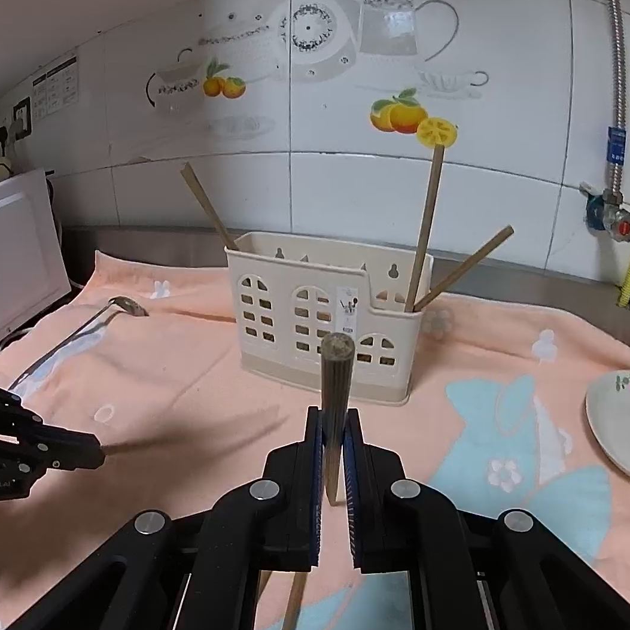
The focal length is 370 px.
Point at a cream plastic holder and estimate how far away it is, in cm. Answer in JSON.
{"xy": [297, 288], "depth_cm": 33.2}
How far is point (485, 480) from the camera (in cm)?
28.6
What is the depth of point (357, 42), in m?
0.328
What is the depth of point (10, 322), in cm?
44.8
